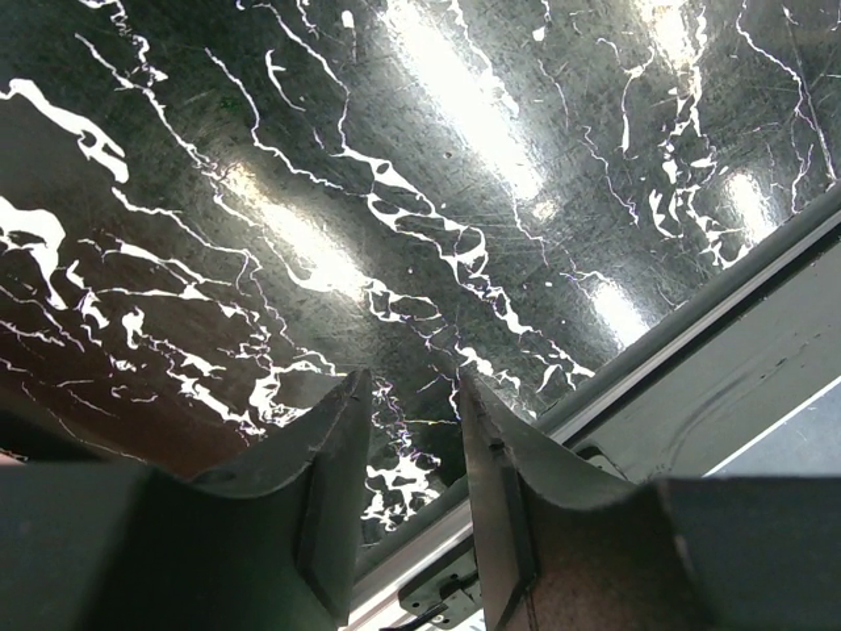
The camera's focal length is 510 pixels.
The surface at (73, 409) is 0.0 cm above the table.
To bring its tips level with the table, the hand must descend 13.7 cm.
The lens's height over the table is 25.8 cm.
